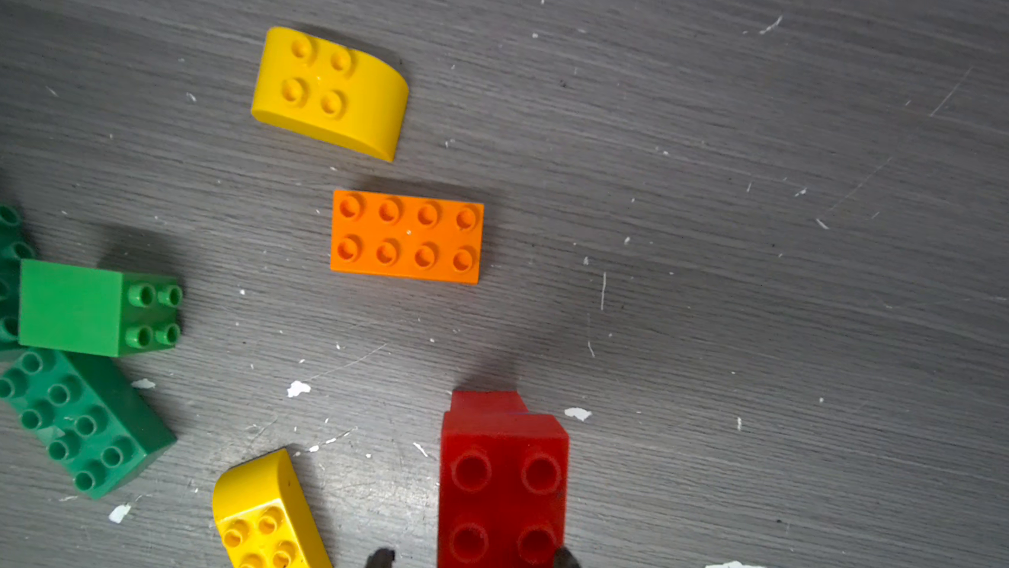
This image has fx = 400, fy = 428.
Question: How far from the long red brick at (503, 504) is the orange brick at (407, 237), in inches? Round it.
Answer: about 4 in

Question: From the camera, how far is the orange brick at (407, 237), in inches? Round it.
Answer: about 6 in

